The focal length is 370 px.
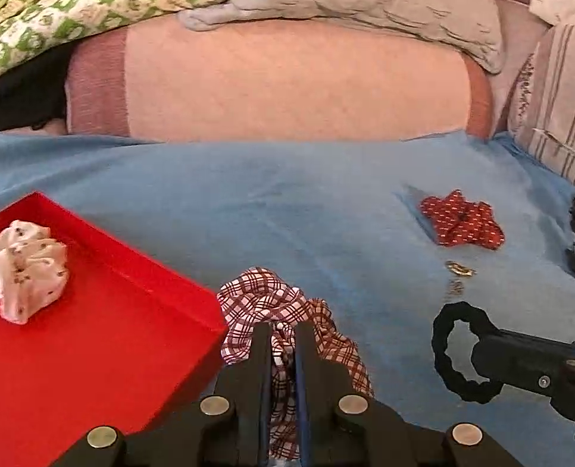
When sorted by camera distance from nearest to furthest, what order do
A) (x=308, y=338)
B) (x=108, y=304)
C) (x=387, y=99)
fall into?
(x=308, y=338), (x=108, y=304), (x=387, y=99)

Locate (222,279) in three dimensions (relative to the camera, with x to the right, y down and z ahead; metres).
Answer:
(-0.052, 0.037, 0.289)

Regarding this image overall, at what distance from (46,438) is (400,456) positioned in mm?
201

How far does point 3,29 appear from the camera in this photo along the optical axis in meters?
0.365

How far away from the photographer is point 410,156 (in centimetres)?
55.0

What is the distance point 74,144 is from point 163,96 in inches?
5.66

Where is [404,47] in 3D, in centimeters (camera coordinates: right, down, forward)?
(21.4, -34.0, 58.2)

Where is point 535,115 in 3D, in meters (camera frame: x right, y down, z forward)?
(0.515, -0.246, 0.605)

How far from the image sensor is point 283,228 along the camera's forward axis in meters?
0.355

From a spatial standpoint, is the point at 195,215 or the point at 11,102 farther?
the point at 11,102

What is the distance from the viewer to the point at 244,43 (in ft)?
1.611

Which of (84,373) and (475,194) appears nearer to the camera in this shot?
(84,373)

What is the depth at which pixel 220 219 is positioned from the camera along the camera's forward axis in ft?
1.162

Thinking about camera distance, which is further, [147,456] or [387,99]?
[387,99]

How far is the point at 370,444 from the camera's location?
6.6 cm

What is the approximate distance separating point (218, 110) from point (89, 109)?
0.650 feet

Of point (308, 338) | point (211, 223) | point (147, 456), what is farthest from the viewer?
point (211, 223)

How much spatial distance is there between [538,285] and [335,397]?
359 millimetres

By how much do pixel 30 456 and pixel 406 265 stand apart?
33.8 cm

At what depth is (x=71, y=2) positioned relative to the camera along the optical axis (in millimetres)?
378

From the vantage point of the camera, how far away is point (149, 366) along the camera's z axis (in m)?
0.211

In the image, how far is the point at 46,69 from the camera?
16.99 inches

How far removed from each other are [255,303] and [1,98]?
564mm
